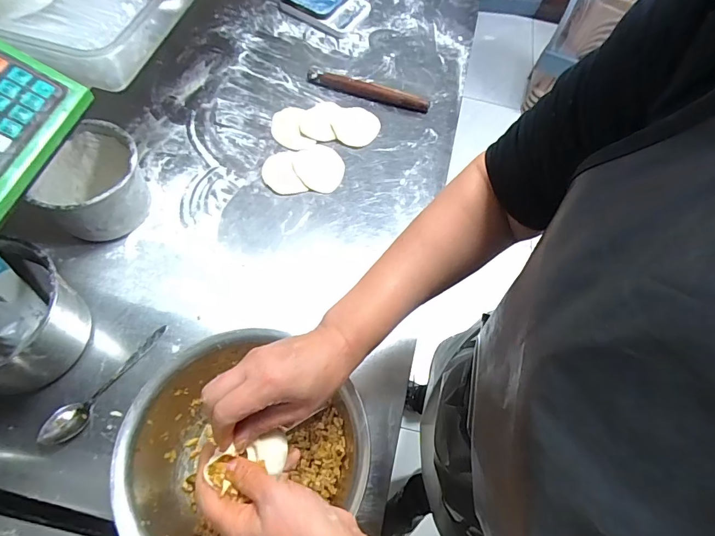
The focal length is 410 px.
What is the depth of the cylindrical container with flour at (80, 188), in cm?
63.3
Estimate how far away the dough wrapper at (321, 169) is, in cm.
75.2
